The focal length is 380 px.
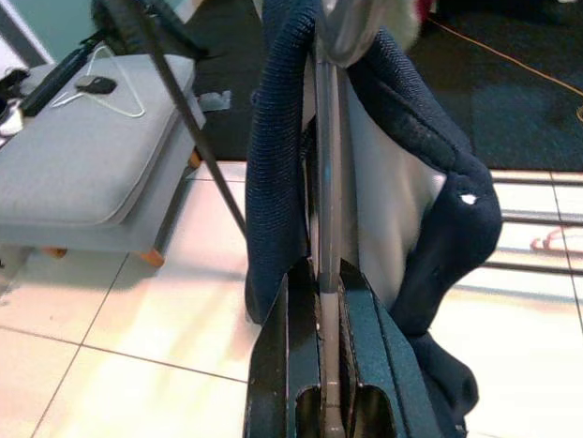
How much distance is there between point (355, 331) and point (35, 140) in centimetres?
107.5

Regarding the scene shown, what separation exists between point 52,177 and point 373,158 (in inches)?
35.34

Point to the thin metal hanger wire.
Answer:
(327,278)

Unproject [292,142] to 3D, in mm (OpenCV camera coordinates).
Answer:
(0, -19, 94)

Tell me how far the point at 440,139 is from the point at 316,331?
0.074m

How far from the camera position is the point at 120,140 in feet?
2.810

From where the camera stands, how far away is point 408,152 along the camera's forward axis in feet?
0.384

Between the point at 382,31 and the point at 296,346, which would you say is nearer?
the point at 296,346

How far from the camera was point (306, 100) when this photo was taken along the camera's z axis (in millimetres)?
94

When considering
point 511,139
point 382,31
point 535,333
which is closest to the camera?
point 382,31

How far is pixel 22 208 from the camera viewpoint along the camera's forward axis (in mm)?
816

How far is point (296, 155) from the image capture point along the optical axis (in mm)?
97

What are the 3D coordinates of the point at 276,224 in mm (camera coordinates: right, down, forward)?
(-4, 2, 104)

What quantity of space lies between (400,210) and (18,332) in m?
1.258

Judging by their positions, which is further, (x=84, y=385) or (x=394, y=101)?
(x=84, y=385)

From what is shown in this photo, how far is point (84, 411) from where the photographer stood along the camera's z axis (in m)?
0.883

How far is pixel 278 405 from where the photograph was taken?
0.062 meters

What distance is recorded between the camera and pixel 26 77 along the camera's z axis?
3.288 ft
